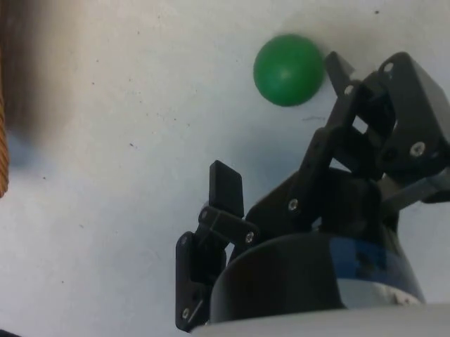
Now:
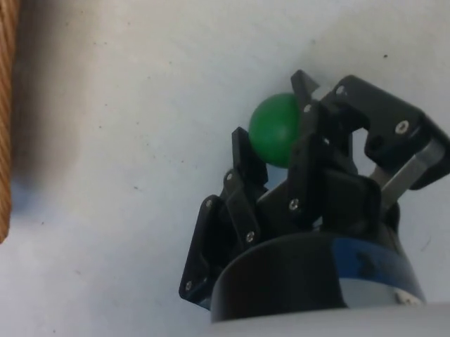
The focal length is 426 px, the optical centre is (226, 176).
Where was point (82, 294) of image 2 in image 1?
[86, 247]
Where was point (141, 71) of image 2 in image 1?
[131, 26]
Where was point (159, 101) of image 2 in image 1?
[151, 57]
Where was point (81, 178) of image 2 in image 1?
[77, 135]
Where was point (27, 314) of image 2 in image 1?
[35, 265]
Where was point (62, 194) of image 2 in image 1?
[61, 150]
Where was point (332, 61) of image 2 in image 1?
[326, 16]
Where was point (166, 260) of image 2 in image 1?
[165, 217]
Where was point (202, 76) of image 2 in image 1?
[192, 32]
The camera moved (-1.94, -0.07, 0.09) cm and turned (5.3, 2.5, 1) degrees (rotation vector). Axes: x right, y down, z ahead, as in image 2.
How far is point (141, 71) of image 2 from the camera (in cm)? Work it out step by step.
In image 1: (131, 26)
Lens distortion: small
With the camera's turn undone = (131, 26) rotated by (-5.3, -2.5, -1) degrees = (112, 69)
Parallax in x = 112 - 141 = -29 px
Pixels from centre = 112 - 226 = -114 px
Depth = (focal length * move right - pixels from centre * move ahead) / parallax = (426 * (-1.94) - (-114) * 0.09) / (-29) = (-826.44 - (-10.26)) / (-29) = -816.18 / (-29) = 28.1 cm
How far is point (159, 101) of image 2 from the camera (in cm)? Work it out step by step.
In image 1: (151, 57)
Lens distortion: small
With the camera's turn undone = (151, 57) rotated by (-5.3, -2.5, -1) degrees = (132, 99)
Parallax in x = 132 - 159 = -27 px
Pixels from centre = 132 - 226 = -94 px
Depth = (focal length * move right - pixels from centre * move ahead) / parallax = (426 * (-1.94) - (-94) * 0.09) / (-27) = (-826.44 - (-8.46)) / (-27) = -817.98 / (-27) = 30.3 cm
